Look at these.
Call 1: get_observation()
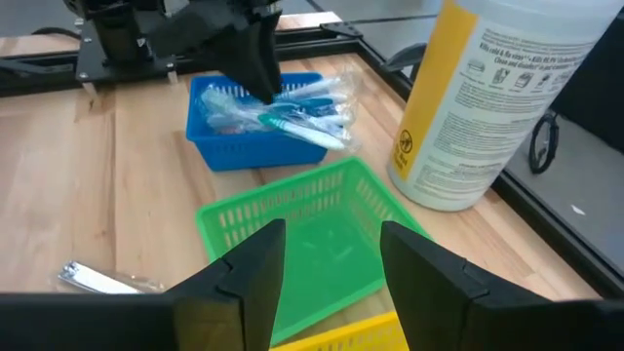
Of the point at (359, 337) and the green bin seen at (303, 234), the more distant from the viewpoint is the green bin seen at (303, 234).
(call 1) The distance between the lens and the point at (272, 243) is 8.3 cm.
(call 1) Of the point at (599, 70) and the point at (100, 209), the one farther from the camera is the point at (599, 70).
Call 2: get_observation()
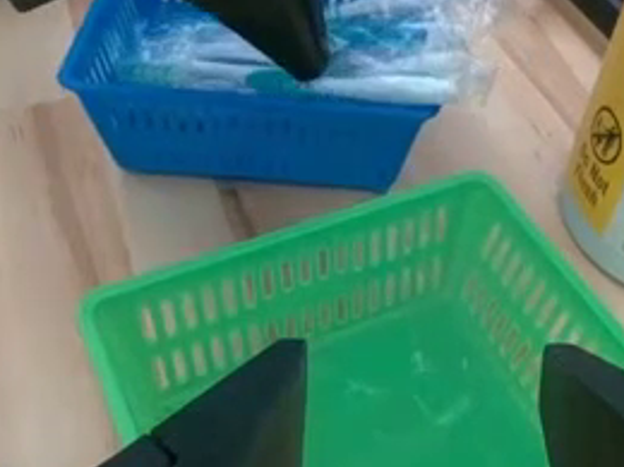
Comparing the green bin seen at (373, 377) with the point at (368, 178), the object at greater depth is the point at (368, 178).
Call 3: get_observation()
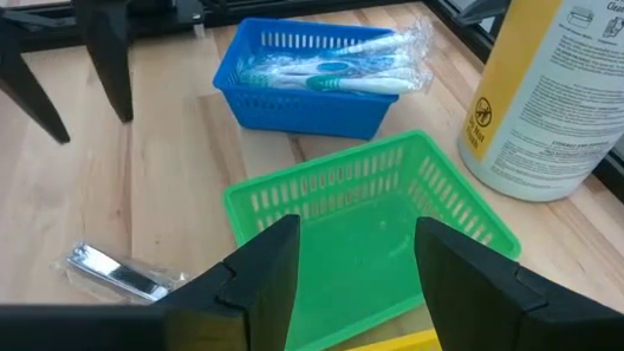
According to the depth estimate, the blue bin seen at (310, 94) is 31.1 cm from the camera.
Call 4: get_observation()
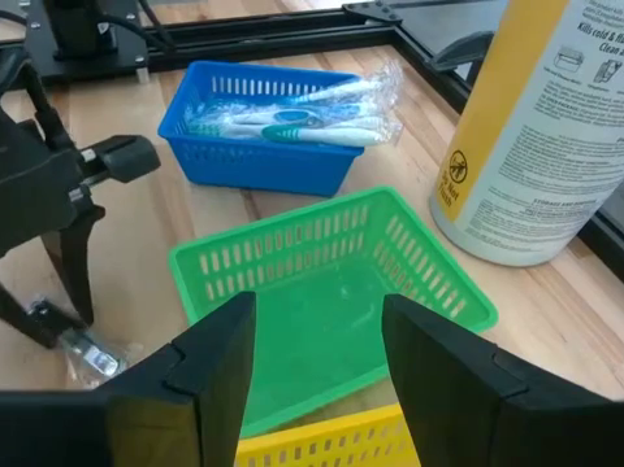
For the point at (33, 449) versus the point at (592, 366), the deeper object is the point at (592, 366).
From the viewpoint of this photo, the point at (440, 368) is 7.6 cm away.
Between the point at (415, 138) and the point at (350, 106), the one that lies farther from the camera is the point at (415, 138).
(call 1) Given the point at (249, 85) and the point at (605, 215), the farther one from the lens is the point at (605, 215).
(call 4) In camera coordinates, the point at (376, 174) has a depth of 37.9 cm.
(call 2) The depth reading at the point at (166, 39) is 35.9 cm.
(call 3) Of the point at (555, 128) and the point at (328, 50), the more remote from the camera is the point at (328, 50).
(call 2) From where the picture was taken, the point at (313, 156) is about 33.7 cm away.
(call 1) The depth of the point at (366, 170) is 28.3 cm.
